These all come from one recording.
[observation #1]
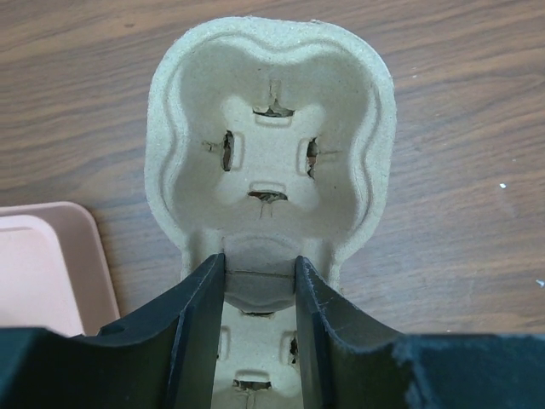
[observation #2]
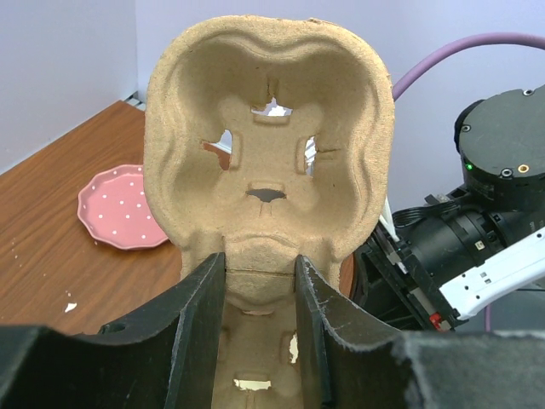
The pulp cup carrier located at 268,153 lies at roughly 18 centimetres from the camera.
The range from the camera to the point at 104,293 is 51 centimetres.
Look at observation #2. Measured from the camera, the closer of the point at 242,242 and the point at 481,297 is the point at 242,242.
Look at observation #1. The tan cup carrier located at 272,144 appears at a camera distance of 18 centimetres.
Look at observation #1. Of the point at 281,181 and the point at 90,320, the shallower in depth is the point at 281,181.
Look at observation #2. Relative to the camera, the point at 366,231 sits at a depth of 14 centimetres.
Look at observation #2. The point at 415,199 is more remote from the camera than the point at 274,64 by 63 centimetres.
